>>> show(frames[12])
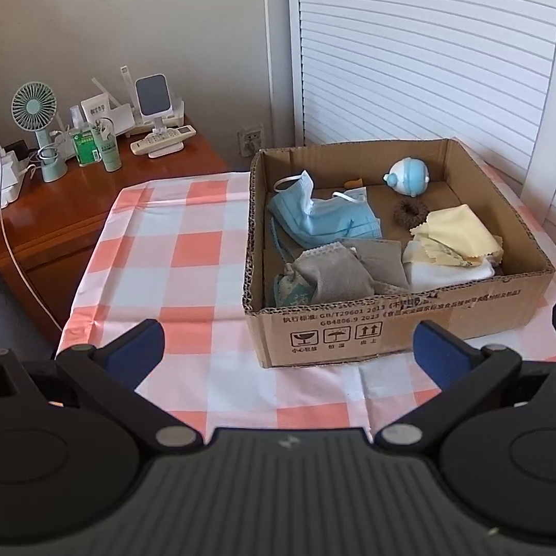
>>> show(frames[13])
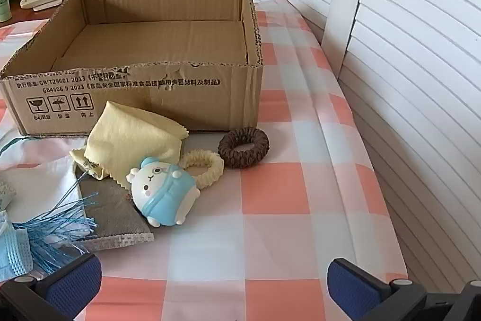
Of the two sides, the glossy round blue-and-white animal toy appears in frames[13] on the left.
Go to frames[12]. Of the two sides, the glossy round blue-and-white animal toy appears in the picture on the right.
